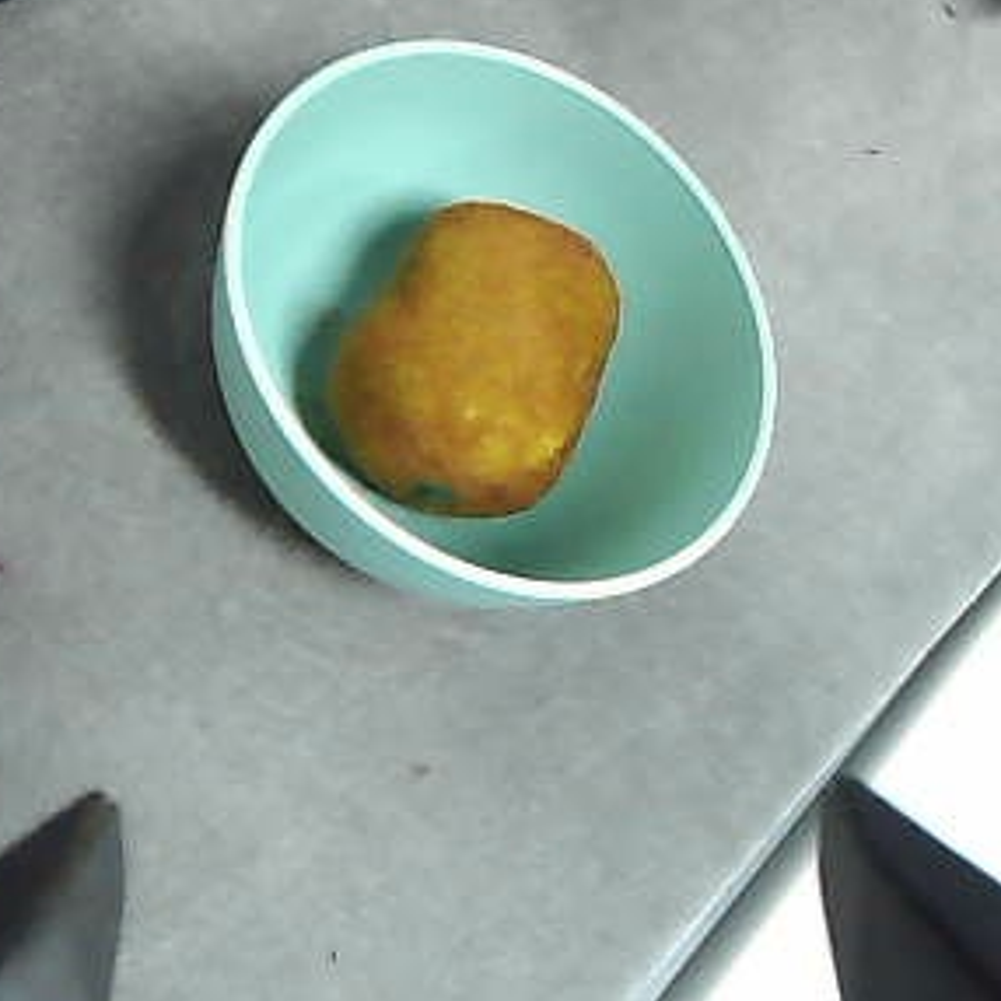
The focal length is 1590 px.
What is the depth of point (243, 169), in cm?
29.4
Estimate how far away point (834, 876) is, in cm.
11.5
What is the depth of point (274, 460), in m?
0.297
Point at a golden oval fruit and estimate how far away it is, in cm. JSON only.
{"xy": [477, 351], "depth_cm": 31.4}
